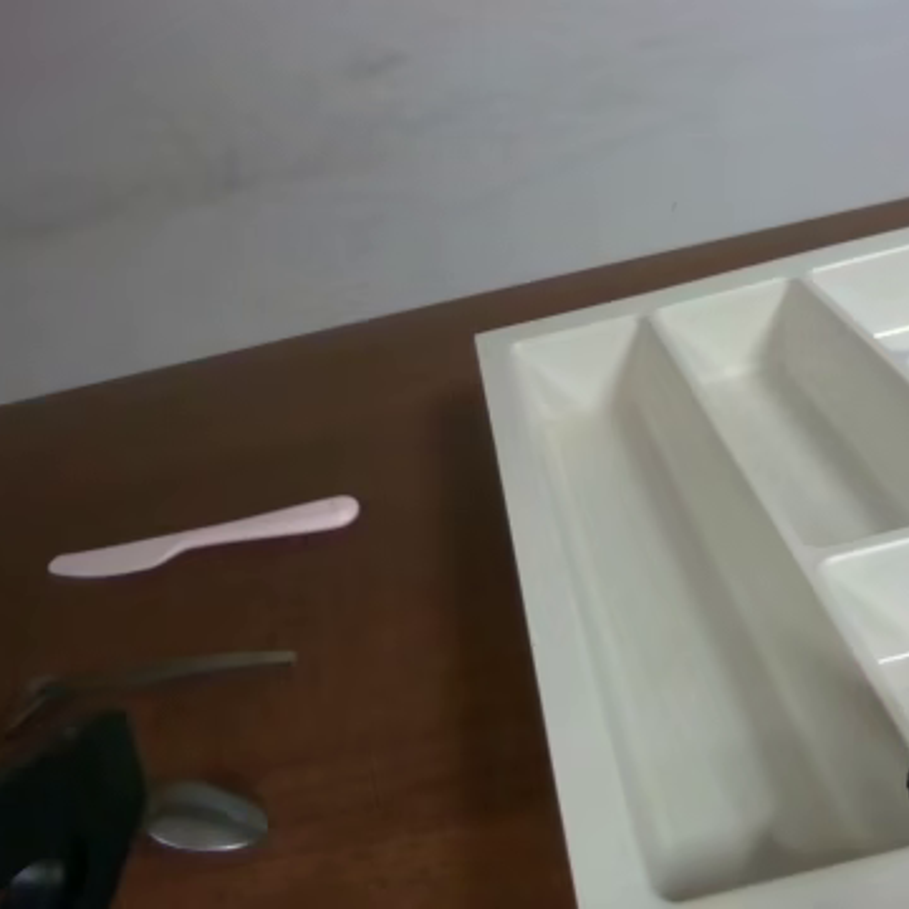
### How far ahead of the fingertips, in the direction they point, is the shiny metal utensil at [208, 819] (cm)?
12.5

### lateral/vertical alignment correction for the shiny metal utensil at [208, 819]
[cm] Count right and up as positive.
[-11.1, -16.3]

